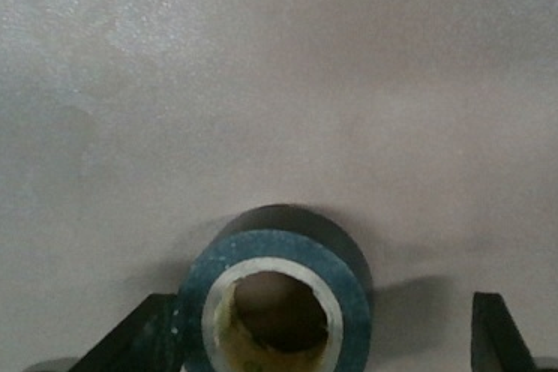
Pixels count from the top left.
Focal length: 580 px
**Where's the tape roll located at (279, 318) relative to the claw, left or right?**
left

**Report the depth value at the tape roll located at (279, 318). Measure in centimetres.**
about 16.0 centimeters

